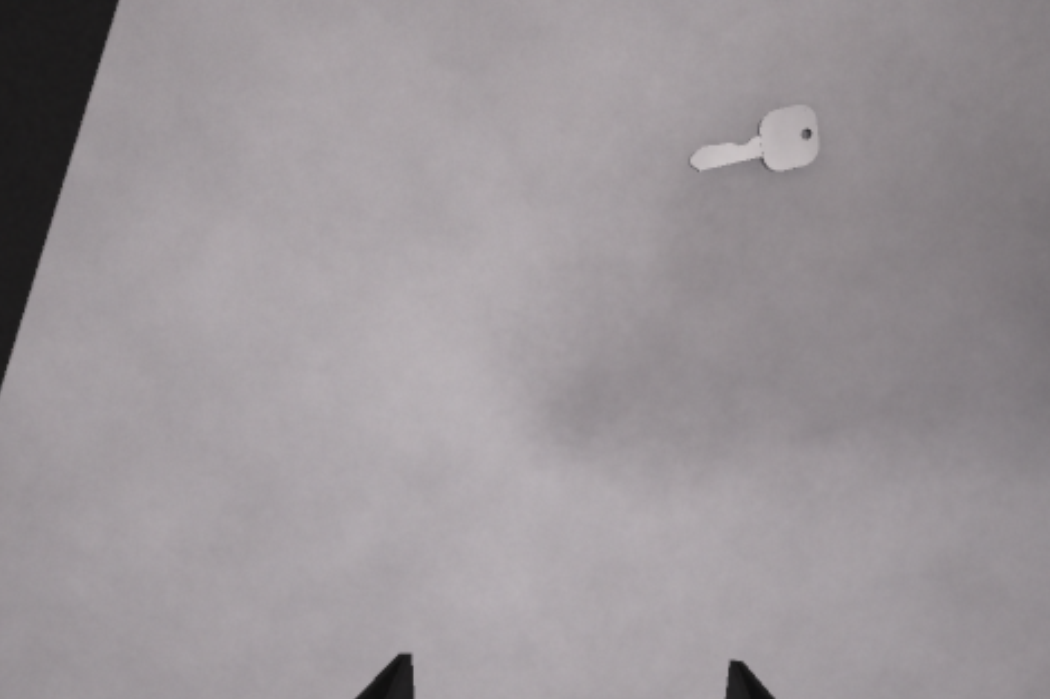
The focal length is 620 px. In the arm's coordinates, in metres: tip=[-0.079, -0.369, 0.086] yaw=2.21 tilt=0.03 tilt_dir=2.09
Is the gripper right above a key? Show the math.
Key: pixel (769, 144)
Spot straight below the gripper: (568, 493)
Error right in the image ≈ 0.072 m
Error up in the image ≈ 0.146 m
Image right, in the arm's axes = (cos(yaw), sin(yaw)) = (cos(2.21), sin(2.21)) = (-0.597, 0.803)
Image up, in the arm's axes = (-sin(yaw), cos(yaw)) = (-0.803, -0.597)
Move = error right × image right + error up × image up = 0.072 × (-0.597, 0.803) + 0.146 × (-0.803, -0.597) = (-0.160, -0.029) m
Goal = tip + move = (-0.079, -0.369) + (-0.160, -0.029) = (-0.239, -0.398) m
Distance to move = √((-0.160)² + (-0.029)²) = 0.163 m
Lined up (within 0.02 m)? 0.163 ≥ 0.02, so no
